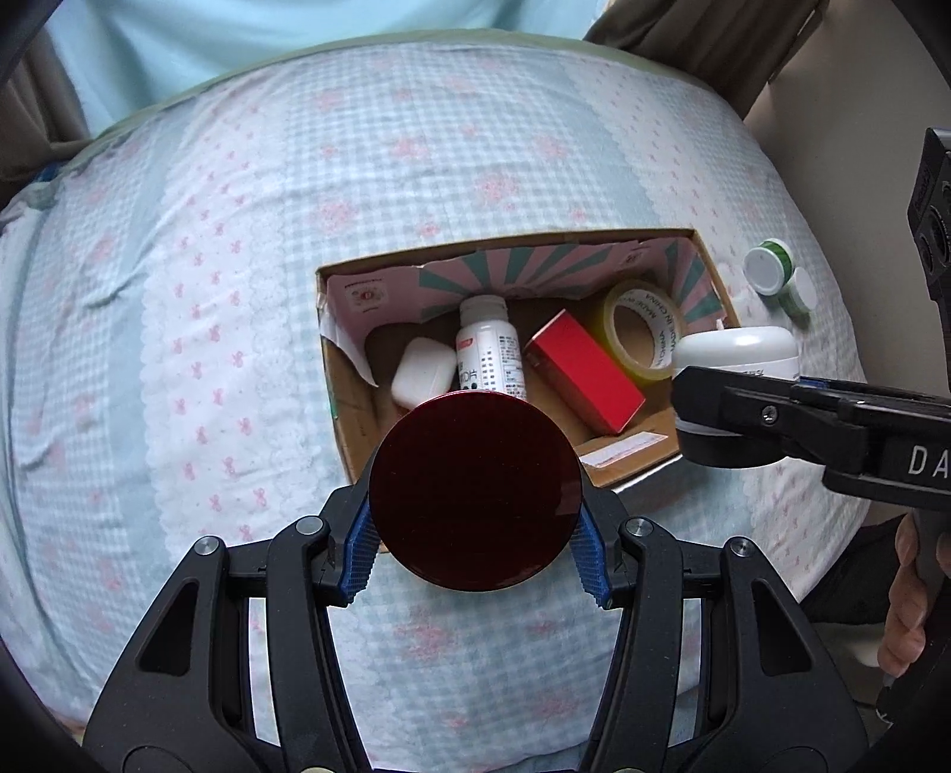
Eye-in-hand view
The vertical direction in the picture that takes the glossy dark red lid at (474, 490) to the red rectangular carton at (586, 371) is up.
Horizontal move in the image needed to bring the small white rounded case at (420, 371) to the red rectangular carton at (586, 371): right.
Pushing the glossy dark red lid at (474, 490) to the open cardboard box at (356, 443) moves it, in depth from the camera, farther
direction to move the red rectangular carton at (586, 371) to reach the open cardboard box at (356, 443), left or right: left
